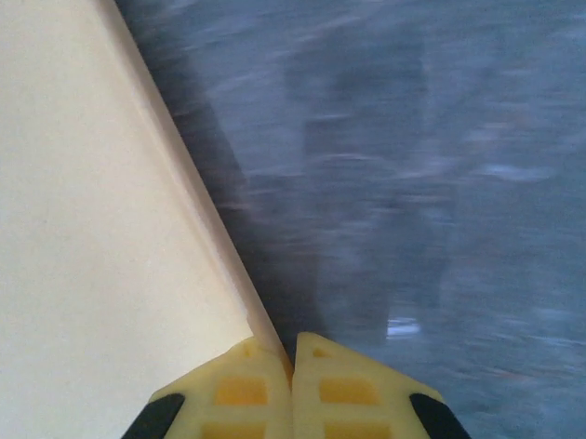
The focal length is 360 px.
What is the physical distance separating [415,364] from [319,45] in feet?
0.267

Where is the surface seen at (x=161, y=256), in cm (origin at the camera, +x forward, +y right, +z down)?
(9.5, -3.4, 1.0)

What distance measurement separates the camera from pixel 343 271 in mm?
89

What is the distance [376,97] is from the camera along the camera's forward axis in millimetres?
75

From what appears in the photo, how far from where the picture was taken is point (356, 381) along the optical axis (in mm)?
70

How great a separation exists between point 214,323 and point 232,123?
0.174ft

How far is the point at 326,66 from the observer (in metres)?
0.075

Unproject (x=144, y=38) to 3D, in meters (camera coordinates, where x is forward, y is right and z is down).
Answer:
(0.078, -0.032, -0.039)

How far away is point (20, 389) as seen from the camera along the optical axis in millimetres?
120

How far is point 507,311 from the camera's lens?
87 millimetres

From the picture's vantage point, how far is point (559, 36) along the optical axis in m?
0.067

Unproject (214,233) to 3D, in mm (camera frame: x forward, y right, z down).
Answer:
(85, -18, 3)

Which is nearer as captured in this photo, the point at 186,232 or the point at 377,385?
the point at 377,385

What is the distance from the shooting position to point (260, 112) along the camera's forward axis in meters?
0.080

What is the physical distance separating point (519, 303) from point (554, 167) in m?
0.033

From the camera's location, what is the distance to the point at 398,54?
0.072 meters

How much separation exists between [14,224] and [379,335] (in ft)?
0.336

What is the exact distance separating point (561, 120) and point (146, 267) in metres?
0.101
